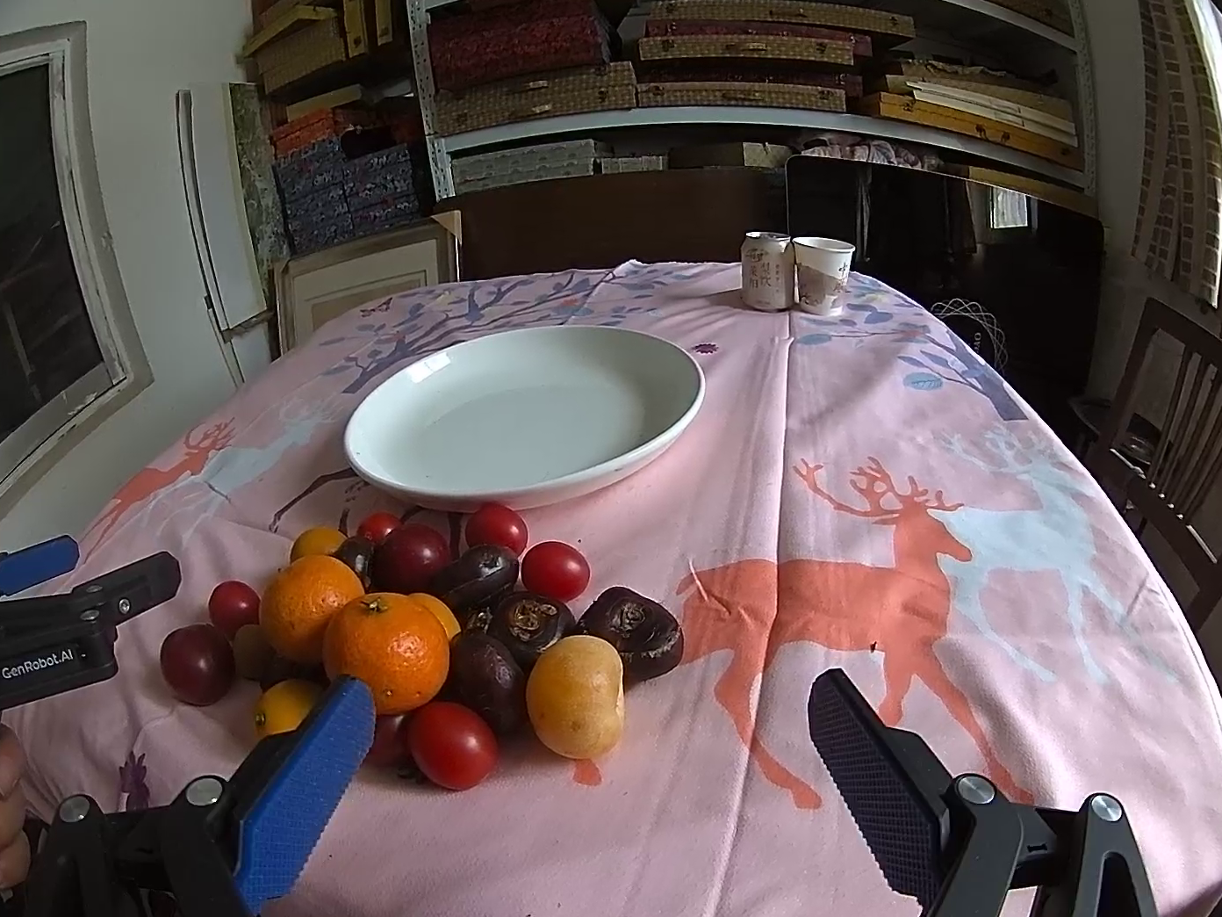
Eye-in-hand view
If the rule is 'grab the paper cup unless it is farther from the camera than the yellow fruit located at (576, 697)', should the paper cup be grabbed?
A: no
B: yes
A
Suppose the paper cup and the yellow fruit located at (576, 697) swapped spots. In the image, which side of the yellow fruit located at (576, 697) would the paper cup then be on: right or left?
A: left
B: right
A
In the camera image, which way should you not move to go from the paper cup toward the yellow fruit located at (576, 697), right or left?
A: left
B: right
B
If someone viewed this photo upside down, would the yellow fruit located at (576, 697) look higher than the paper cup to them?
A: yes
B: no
A
